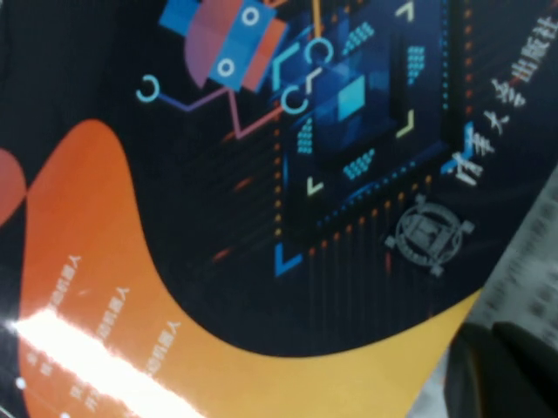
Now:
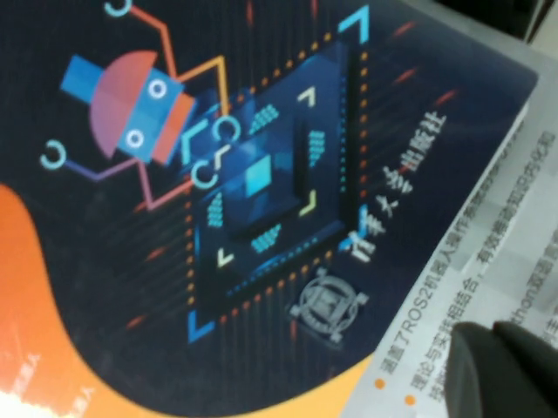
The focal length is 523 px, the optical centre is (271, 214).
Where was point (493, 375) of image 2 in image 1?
on the gripper
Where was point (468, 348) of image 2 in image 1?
on the gripper
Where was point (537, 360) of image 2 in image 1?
on the gripper
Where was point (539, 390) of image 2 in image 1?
on the gripper
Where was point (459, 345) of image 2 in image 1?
on the gripper
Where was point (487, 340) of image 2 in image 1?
on the gripper
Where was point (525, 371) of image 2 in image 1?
on the gripper
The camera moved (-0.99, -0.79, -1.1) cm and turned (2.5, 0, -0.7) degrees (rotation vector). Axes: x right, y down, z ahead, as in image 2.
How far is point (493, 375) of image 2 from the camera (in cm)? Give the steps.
In image 1: it moves with the camera, so can't triangulate
Depth ~ 9.0 cm
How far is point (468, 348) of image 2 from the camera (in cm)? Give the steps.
In image 1: it moves with the camera, so can't triangulate
Depth ~ 10.1 cm
